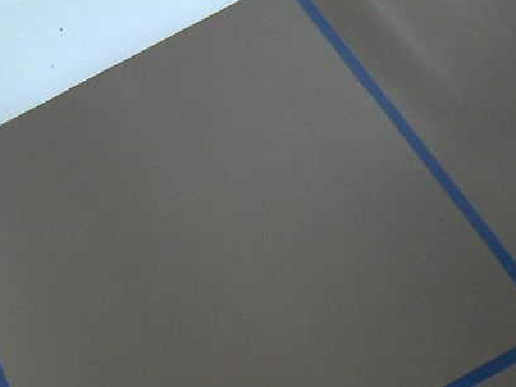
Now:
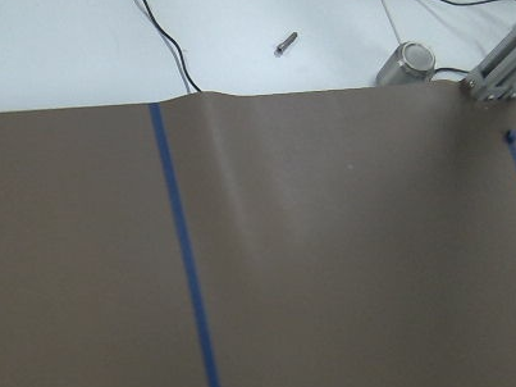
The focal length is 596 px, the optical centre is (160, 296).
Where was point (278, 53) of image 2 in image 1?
out of view
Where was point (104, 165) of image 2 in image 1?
[264, 53]
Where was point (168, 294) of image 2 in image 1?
[378, 145]
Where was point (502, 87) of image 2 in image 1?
out of view
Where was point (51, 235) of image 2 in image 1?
[243, 135]
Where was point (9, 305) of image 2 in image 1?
[232, 211]
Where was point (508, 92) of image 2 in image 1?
out of view
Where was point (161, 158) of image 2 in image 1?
[316, 22]
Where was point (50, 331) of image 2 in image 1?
[279, 220]
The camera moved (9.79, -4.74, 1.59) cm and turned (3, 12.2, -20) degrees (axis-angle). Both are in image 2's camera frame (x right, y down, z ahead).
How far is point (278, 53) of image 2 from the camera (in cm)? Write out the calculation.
In image 1: out of view, so can't triangulate
Estimated depth ≈ 78.2 cm
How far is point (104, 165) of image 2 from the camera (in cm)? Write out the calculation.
In image 1: (264, 53)
Lens distortion: small
With the camera's turn undone = (264, 53) rotated by (-3, -12.2, 20) degrees = (206, 120)
Shift in x = 206 - 104 = 102 px
Pixels from centre = 206 - 160 = 46 px
Depth = (focal length × move right - pixels from centre × move ahead) / shift = (596 × 9.79 - 46 × 1.59) / 102 = (5834.84 - 73.14) / 102 = 5761.7 / 102 = 56.5 cm
